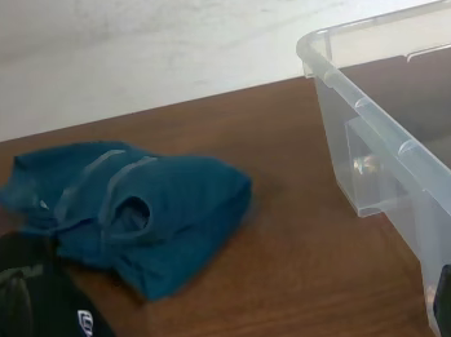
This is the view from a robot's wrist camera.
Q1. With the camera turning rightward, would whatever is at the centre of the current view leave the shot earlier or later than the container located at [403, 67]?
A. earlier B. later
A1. A

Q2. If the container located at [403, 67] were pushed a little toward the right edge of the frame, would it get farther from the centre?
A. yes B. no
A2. A

